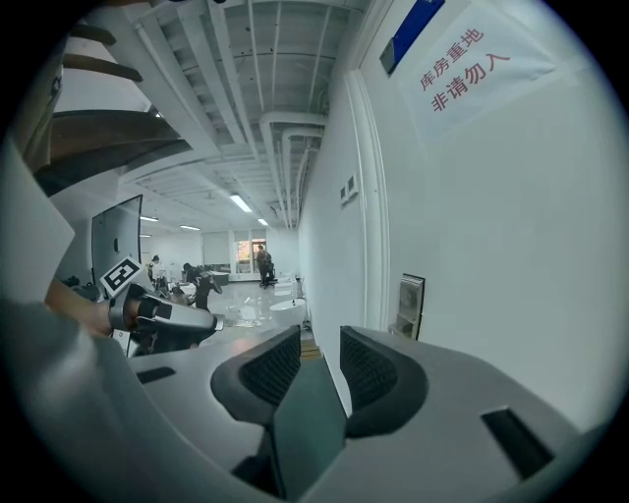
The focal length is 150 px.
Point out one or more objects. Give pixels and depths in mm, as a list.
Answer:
- lock plate [408, 306]: 311 mm

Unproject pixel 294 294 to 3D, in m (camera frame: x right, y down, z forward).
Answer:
(-0.563, 0.962, 3.497)

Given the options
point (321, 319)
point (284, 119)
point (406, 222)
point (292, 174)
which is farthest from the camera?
point (292, 174)

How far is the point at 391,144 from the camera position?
33.2 cm

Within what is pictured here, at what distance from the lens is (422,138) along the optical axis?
0.753 feet

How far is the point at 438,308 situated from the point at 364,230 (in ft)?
1.057

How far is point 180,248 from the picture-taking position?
363.2 cm

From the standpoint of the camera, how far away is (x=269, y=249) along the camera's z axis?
426.7cm

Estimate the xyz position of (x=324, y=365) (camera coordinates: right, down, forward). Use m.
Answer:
(0.080, 1.247, 1.431)

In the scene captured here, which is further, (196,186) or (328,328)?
(196,186)

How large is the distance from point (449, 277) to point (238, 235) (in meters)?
4.492

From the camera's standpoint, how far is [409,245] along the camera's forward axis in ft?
1.059

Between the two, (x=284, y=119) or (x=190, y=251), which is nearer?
(x=284, y=119)

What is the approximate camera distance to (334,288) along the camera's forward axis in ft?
3.273

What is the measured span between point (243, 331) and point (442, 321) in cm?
302.2

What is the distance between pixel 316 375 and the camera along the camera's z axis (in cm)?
127.0

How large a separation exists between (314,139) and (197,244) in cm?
453.4

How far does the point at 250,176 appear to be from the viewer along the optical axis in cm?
209.5
